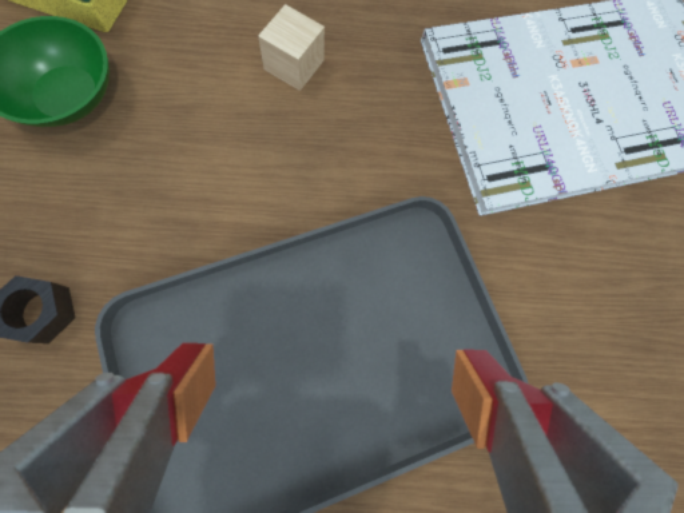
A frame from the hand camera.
Seen from the camera, the spot at pixel 356,247 lies at a depth of 291 millimetres.
The distance from the camera to the nut at pixel 50,317 is 249 millimetres.
The 3D distance between the cube at pixel 291,47 and the nut at pixel 50,317 comes to 243 millimetres.
The distance from the camera to the book at pixel 563,99 is 321 millimetres.
Comparing the tray at pixel 315,360 with the spot at pixel 520,71, the object at greater depth is the spot at pixel 520,71.
The bowl at pixel 51,71 appears at a camera distance of 310 millimetres.
